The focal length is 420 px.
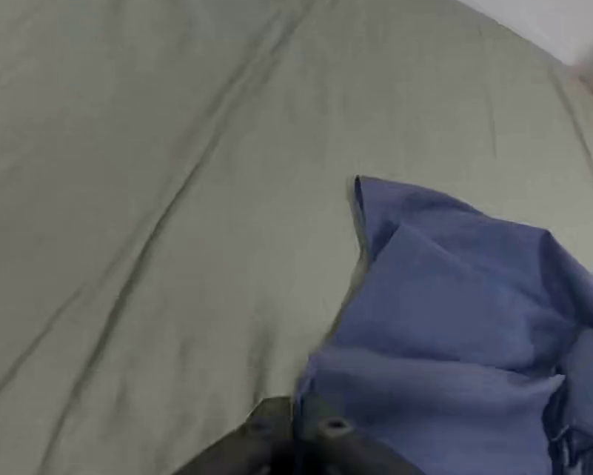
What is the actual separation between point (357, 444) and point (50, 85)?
33.6cm

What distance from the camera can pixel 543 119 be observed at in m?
0.59

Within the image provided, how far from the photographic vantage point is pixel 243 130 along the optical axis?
326 millimetres

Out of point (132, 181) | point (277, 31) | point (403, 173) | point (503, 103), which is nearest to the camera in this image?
point (132, 181)

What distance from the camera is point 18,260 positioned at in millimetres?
205

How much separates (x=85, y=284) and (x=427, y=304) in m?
0.22

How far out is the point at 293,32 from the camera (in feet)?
1.49

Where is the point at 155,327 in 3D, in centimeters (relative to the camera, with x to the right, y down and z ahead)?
(-7.6, 4.8, 21.4)

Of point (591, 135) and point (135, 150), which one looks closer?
point (135, 150)

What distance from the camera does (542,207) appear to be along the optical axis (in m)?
0.43

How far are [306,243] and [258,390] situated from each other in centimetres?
10.7

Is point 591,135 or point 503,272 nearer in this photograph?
point 503,272

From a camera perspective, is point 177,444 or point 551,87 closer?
point 177,444

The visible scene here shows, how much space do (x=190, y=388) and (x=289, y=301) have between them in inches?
3.16

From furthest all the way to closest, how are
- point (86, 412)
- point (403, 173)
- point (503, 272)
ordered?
point (403, 173), point (503, 272), point (86, 412)

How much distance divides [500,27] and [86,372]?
1.09 m

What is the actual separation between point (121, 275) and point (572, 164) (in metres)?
0.62

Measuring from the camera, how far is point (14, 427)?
15.8cm

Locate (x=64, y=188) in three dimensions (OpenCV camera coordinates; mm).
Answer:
(-148, -31, 242)

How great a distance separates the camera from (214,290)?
0.24 meters

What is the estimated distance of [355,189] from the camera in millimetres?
328

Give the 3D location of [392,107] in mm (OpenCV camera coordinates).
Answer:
(101, -137, 425)

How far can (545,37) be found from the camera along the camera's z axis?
92.3 cm
